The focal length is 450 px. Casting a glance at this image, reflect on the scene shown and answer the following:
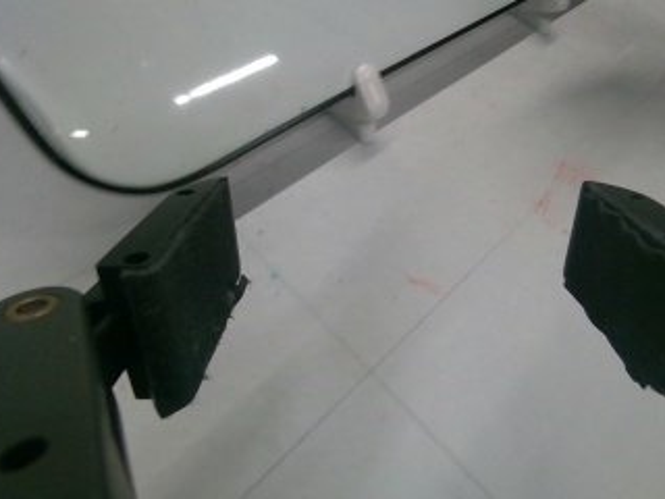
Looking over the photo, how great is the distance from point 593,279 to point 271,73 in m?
0.129

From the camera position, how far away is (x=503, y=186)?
0.210m

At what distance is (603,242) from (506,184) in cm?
13.2

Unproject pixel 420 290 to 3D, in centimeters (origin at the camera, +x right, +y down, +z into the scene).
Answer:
(3.5, 1.6, 17.5)

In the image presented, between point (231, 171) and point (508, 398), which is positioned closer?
point (508, 398)

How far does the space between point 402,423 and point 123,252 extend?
10.7cm

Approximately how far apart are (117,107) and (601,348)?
7.57 inches

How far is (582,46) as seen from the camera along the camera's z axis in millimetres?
286

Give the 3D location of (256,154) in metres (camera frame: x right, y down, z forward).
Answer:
(-0.033, -0.041, 0.200)

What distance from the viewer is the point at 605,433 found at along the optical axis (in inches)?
6.01

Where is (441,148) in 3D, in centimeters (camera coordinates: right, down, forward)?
(5.4, -5.0, 21.7)

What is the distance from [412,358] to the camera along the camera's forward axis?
0.523 ft

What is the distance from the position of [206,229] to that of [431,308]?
0.344ft

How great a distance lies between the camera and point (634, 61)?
28.7 cm

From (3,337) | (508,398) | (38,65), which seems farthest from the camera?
(508,398)

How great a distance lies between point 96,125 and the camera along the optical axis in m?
0.137

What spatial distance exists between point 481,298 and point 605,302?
0.090 metres

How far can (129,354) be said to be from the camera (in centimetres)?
7.8

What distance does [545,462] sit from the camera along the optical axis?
0.145m

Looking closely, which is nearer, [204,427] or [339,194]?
[204,427]

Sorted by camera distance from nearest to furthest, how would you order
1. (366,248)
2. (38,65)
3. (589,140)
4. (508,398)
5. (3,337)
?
(3,337)
(38,65)
(508,398)
(366,248)
(589,140)

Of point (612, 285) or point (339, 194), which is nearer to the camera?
point (612, 285)

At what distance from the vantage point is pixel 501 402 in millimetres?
155
